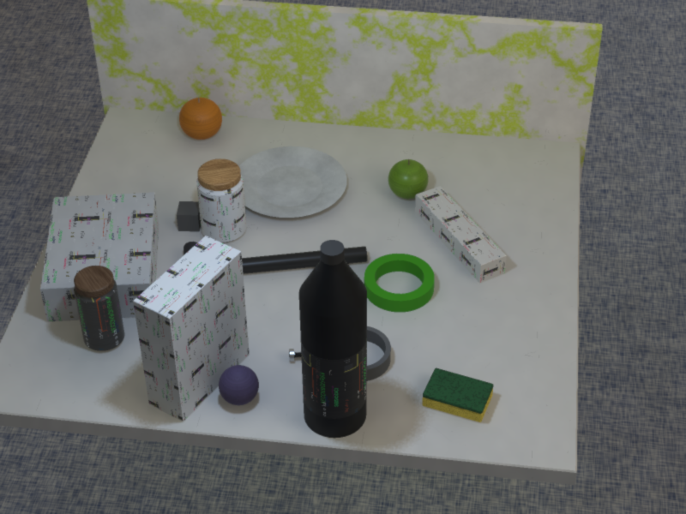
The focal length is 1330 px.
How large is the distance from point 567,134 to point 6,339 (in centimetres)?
101.4

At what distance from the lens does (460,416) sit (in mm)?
1852

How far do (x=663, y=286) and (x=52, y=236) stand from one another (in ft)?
5.290

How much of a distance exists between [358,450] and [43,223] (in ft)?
5.627

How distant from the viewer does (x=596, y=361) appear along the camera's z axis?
293.7cm

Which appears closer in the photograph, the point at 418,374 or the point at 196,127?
the point at 418,374

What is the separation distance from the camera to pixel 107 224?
2066 millimetres

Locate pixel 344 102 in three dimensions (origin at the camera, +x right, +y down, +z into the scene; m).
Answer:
(0.002, -0.273, 2.339)

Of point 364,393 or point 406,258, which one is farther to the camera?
point 406,258

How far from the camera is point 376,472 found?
2710 mm

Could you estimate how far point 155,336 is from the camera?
1761 mm

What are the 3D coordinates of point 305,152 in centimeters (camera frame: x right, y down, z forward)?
(-6.4, -18.0, 229.0)

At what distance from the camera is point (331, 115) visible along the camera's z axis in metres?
2.362

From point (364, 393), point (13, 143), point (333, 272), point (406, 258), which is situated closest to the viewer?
point (333, 272)

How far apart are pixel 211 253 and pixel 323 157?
0.519m

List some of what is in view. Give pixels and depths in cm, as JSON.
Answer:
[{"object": "box", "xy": [460, 234], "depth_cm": 208.8}, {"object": "plate", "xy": [291, 182], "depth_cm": 224.5}]

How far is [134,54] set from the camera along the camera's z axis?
7.656 ft

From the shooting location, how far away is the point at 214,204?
2.076 metres
